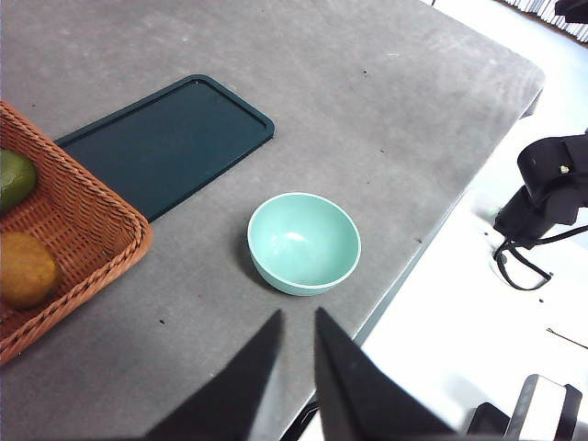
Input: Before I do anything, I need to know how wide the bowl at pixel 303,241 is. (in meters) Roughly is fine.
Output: Roughly 0.12 m
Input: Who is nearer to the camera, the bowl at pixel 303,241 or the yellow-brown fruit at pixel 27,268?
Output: The yellow-brown fruit
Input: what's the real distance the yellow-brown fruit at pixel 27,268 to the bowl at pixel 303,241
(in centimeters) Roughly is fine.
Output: Roughly 27 cm
